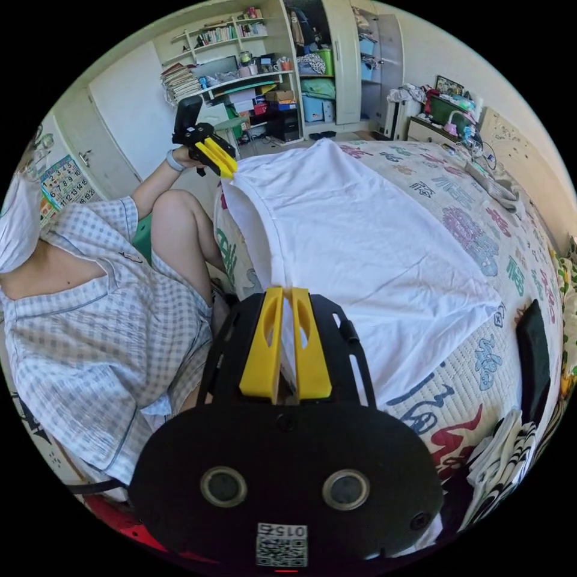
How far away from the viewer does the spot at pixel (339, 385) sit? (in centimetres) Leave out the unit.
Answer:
6.0
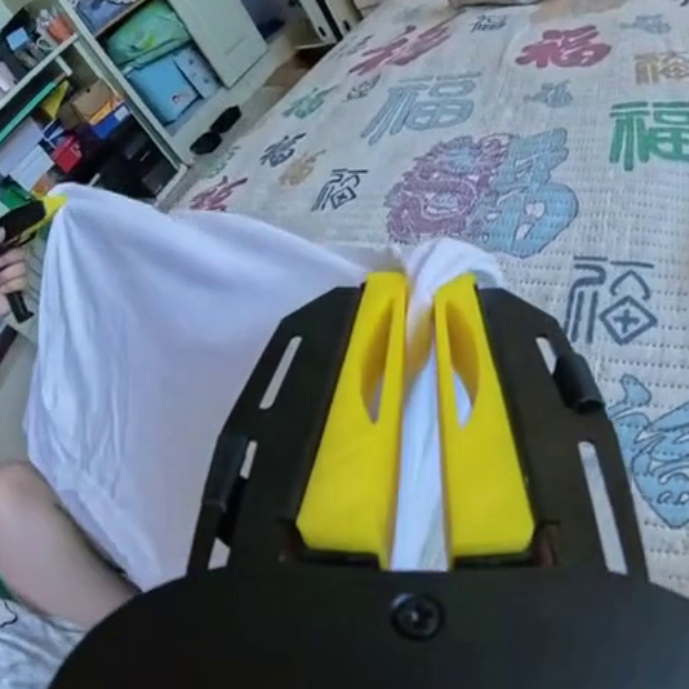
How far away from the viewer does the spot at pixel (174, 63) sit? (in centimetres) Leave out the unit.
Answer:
196.8
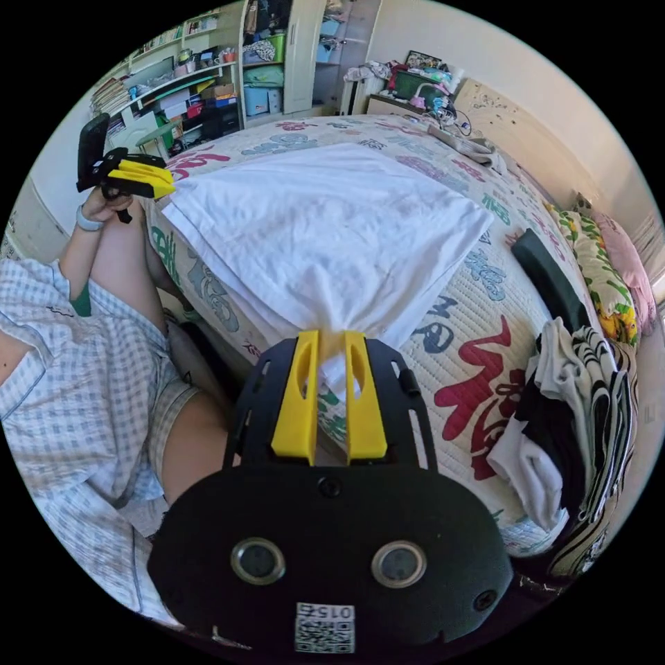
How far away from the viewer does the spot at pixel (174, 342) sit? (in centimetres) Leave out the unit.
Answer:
49.2
